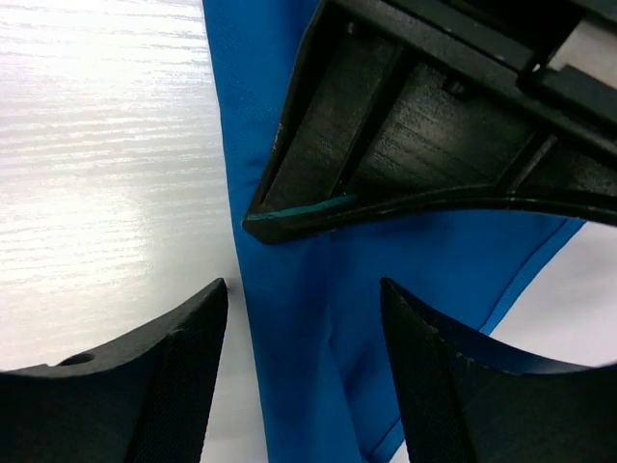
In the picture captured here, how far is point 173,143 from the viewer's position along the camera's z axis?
0.461 ft

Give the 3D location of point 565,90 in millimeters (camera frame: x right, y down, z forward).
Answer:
(47, -26, 68)

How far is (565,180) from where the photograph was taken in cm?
8.5

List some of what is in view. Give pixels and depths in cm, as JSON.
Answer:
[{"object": "table", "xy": [95, 146], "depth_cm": 13.4}]

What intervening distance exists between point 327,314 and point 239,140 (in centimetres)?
8.2

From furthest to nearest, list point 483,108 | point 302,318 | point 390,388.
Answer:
1. point 390,388
2. point 302,318
3. point 483,108

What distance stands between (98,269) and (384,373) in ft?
0.44

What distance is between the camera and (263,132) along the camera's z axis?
0.472 feet

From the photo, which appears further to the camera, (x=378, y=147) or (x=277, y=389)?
(x=277, y=389)

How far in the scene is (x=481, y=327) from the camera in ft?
0.62

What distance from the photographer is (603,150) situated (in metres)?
0.07

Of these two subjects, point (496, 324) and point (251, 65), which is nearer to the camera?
point (251, 65)

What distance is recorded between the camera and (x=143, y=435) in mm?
73

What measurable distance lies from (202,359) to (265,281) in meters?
0.05

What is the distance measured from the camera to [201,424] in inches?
4.35

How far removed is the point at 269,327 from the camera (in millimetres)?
158

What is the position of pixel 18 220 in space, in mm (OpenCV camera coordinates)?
(-103, -4, 133)

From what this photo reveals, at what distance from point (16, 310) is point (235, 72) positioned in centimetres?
12.0
